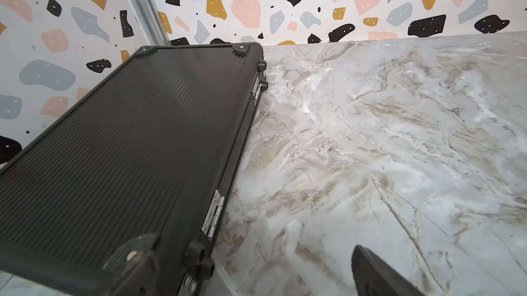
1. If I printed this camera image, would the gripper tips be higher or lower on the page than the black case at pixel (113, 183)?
lower
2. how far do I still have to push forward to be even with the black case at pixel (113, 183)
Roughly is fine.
about 0.07 m
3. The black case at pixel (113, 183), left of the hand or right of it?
left
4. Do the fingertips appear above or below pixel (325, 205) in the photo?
below
